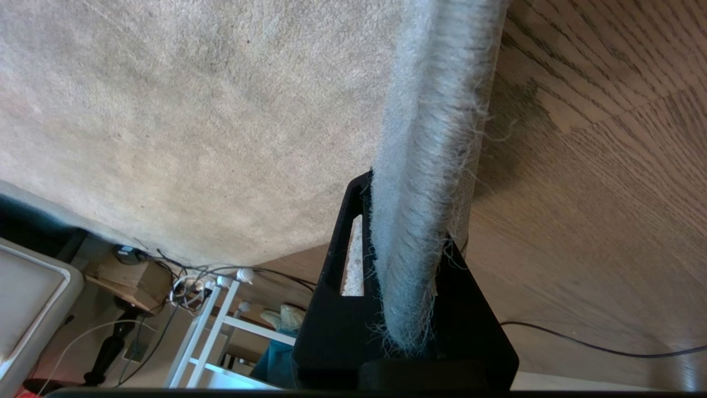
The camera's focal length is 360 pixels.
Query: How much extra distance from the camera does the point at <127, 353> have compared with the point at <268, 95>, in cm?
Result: roughly 132.2 centimeters
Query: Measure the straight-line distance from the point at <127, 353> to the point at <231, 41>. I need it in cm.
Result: roughly 187.4 centimeters
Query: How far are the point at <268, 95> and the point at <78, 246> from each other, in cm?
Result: roughly 121.9 centimeters
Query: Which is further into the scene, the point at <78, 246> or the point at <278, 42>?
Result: the point at <78, 246>
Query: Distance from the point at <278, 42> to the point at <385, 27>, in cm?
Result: roughly 9.8 centimeters
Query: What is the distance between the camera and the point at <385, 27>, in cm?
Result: roughly 27.7 centimeters
